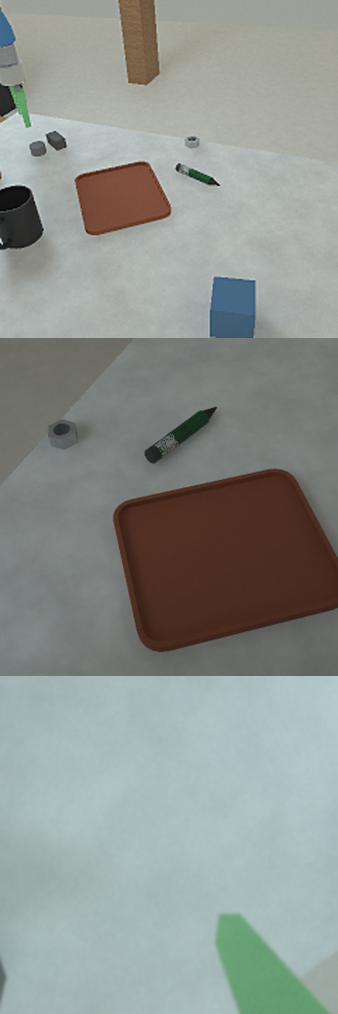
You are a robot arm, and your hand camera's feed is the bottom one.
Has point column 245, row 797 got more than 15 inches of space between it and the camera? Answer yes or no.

no

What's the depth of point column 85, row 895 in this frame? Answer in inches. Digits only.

8.1

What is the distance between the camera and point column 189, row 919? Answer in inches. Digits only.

8.6

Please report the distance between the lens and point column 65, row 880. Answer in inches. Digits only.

8.0

